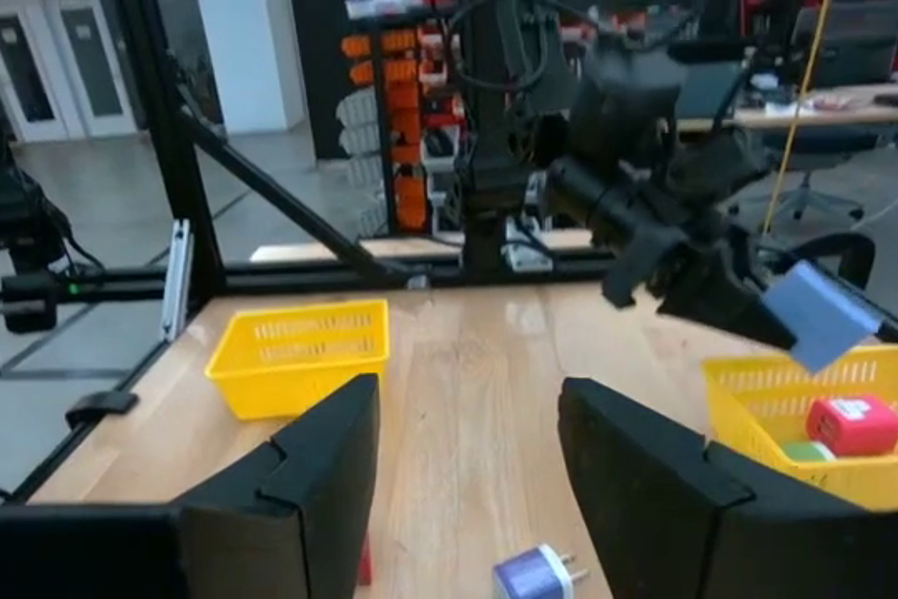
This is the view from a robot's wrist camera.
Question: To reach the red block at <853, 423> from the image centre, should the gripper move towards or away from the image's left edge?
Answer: away from

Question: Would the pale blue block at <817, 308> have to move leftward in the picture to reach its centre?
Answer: yes

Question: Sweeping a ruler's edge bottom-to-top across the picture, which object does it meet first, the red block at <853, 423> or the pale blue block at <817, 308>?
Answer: the red block

